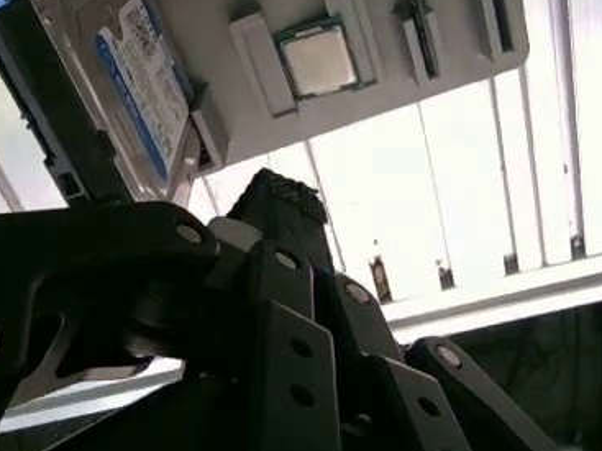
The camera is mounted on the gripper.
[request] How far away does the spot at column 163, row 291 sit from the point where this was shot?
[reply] 10.9 cm
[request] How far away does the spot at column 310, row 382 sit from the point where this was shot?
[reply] 8.9 cm
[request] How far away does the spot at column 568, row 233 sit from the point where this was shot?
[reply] 40.8 cm
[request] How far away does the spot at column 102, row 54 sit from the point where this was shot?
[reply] 22.0 cm
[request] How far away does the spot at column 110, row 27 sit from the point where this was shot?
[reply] 23.7 cm
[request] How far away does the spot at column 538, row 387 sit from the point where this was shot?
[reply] 153.7 cm
